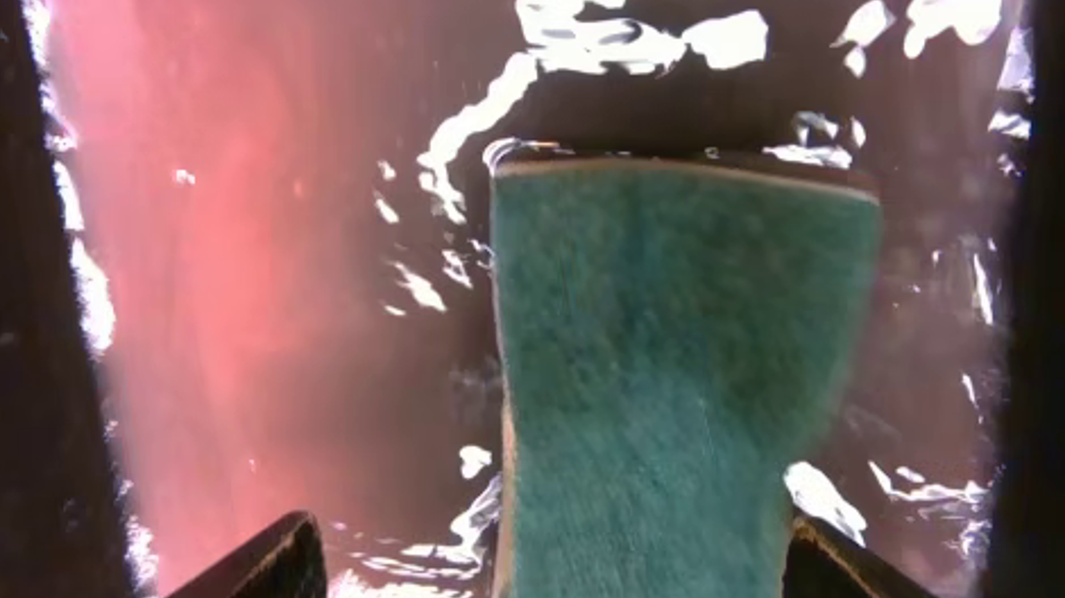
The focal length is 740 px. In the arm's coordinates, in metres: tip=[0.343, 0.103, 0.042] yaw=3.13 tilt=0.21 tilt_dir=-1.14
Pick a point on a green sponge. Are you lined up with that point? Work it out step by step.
Green sponge: at (685, 266)
Spot straight below the gripper: (568, 446)
Offset right in the picture ≈ 0.018 m
Offset up in the picture ≈ 0.032 m
Picture right, in the arm's axes = (cos(yaw), sin(yaw)) = (cos(3.13), sin(3.13)) = (-1.000, 0.012)
Picture up, in the arm's axes = (-sin(yaw), cos(yaw)) = (-0.012, -1.000)
Move = offset right * picture right + offset up * picture up = 0.018 * (-1.000, 0.012) + 0.032 * (-0.012, -1.000) = (-0.018, -0.032) m
New position = tip + move = (0.343, 0.103) + (-0.018, -0.032) = (0.325, 0.071) m
Length of the move = sqrt((-0.018)^2 + (-0.032)^2) = 0.037 m
Lined up (within 0.02 m)? 0.037 >= 0.02, so no
